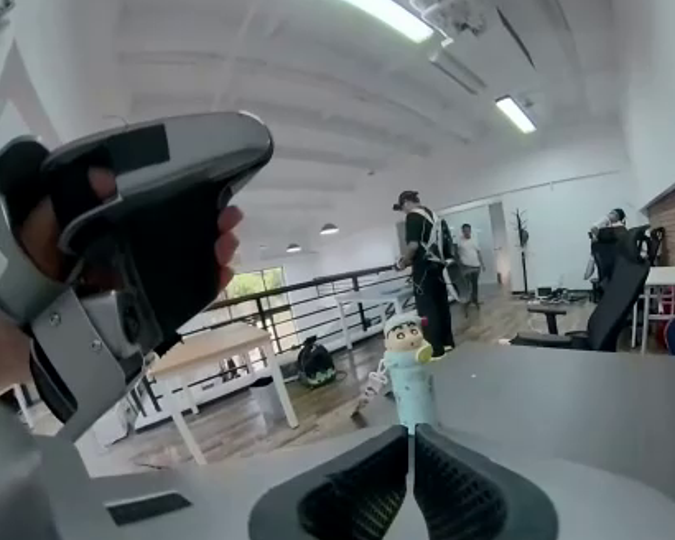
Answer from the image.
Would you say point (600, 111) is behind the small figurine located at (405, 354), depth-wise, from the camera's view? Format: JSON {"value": true}
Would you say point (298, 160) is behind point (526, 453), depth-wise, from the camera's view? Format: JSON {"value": true}
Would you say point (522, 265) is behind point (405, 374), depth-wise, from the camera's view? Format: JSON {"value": true}
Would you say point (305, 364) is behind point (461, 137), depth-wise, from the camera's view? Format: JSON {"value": false}
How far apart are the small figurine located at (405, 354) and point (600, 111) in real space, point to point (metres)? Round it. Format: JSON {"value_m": 5.7}
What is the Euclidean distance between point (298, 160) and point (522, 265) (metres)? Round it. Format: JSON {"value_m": 5.4}
